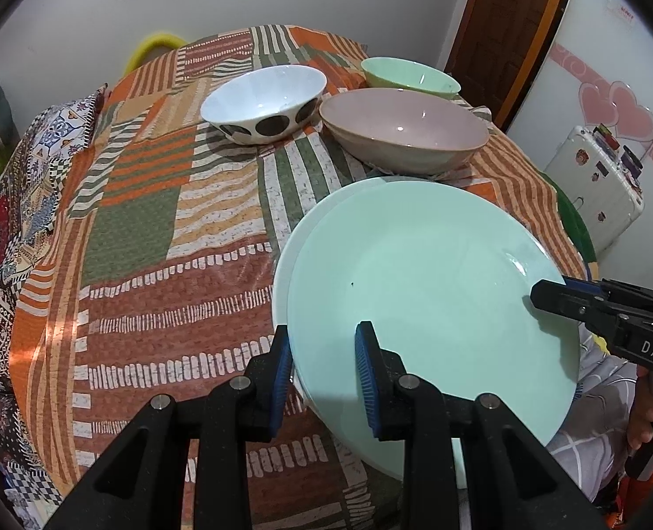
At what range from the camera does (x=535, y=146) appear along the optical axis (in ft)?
3.02

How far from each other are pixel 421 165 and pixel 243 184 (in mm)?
152

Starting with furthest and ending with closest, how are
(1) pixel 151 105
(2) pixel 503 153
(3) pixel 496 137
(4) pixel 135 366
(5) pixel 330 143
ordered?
(1) pixel 151 105
(3) pixel 496 137
(2) pixel 503 153
(5) pixel 330 143
(4) pixel 135 366

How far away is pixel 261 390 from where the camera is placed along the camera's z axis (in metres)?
0.08

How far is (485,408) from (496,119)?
1.53m

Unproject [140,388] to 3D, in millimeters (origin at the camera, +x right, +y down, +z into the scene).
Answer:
(-129, 86, 139)

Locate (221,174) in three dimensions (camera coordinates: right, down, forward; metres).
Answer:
(-0.104, -0.090, 0.244)

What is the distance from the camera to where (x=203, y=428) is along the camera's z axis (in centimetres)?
5.6

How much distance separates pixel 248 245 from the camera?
0.632 feet

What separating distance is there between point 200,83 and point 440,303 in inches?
19.92

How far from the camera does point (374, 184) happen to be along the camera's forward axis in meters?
0.19

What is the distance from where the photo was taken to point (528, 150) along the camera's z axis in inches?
38.37

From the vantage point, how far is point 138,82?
0.43 meters

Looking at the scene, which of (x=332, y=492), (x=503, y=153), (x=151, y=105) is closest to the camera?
(x=332, y=492)

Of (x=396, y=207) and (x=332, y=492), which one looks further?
(x=396, y=207)

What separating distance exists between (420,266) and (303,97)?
25.1 centimetres

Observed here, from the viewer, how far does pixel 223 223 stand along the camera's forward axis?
202 mm

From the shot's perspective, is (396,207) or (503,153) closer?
(396,207)

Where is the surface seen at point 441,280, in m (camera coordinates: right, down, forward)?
(0.069, 0.009, 0.151)

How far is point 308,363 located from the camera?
4.17 inches

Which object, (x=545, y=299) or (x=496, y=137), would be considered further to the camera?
(x=496, y=137)

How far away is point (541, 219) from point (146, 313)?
39.7 centimetres

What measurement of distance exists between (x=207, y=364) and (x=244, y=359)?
1.04 inches
